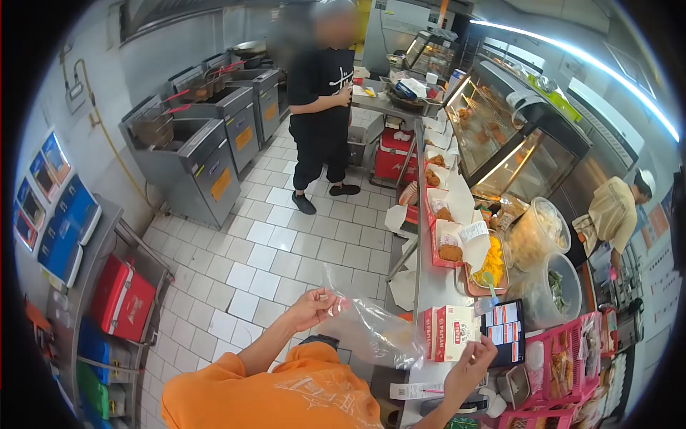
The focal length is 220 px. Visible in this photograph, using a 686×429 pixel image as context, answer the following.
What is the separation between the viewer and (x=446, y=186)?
1023mm

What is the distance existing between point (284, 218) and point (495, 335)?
1702mm

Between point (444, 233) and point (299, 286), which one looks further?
point (299, 286)

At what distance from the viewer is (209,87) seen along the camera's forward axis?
4.452ft

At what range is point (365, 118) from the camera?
3000 mm

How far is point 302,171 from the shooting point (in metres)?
1.504

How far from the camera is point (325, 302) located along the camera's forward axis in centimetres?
45.8

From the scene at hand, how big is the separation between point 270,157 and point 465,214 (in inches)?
82.70

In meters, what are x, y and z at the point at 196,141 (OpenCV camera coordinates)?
(-0.910, -0.467, 0.997)

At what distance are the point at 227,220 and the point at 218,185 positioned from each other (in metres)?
0.441

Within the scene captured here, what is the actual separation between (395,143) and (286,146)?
1314mm

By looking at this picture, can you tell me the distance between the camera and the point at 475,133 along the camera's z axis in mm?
1154

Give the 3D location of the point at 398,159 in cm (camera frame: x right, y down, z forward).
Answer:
(40.4, -52.7, 181.7)

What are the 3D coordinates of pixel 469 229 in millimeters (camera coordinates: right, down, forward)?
(433, 33, 723)

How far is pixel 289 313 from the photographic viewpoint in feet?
1.357

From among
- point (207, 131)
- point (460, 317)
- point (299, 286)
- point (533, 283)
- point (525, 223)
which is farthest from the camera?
point (299, 286)

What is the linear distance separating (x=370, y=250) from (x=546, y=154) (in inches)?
55.97

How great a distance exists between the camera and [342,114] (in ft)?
4.083

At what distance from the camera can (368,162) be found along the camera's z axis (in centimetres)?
206.6

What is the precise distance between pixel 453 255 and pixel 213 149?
58.42 inches

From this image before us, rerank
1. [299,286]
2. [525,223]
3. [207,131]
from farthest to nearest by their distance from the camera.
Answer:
[299,286] → [207,131] → [525,223]

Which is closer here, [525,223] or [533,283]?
[533,283]
